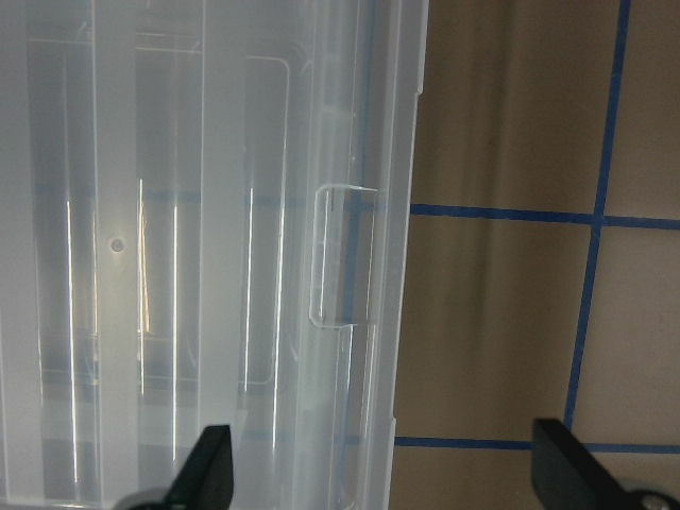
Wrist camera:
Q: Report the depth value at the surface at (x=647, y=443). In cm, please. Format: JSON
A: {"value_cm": 52}
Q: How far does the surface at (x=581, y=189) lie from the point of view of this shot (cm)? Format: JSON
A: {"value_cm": 48}
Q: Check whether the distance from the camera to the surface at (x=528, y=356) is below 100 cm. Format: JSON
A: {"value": true}
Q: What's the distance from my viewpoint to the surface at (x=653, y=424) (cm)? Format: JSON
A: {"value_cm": 52}
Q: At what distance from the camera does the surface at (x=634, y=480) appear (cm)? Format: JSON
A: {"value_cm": 53}
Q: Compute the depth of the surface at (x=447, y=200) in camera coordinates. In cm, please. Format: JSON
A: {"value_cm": 47}
